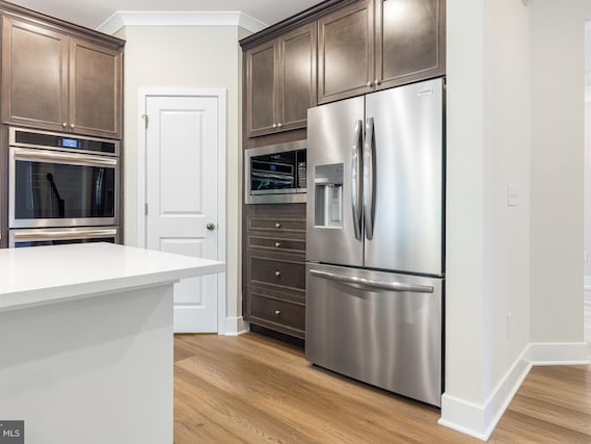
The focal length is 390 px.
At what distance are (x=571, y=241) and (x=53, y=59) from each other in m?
4.17

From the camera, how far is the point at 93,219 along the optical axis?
3234 mm

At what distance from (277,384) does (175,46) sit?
287 cm

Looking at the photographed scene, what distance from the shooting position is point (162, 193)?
11.1 ft

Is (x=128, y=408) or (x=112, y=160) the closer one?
(x=128, y=408)

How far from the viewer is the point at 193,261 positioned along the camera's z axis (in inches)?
53.8

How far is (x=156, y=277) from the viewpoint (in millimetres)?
1146

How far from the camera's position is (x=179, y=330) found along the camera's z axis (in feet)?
11.1

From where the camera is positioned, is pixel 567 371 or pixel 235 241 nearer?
pixel 567 371

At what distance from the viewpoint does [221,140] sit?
3409mm

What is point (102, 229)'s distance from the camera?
3.28m

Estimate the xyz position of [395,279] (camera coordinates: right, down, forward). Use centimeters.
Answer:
(56, 32, 222)

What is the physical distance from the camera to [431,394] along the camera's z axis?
6.86 ft

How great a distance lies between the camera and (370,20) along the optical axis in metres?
2.49

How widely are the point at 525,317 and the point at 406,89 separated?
1.80 m

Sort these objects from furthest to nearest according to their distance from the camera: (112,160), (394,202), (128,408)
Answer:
(112,160) > (394,202) > (128,408)

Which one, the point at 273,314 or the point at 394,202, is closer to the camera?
the point at 394,202

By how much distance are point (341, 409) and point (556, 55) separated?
286 centimetres

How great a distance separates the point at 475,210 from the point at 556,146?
4.92 feet

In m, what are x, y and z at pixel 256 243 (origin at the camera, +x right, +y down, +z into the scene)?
(-0.34, 0.19, 3.36)

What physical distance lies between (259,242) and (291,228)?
0.41 metres

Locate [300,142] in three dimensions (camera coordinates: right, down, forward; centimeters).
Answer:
(4, -60, 297)

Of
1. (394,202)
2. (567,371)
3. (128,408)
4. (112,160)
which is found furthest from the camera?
(112,160)
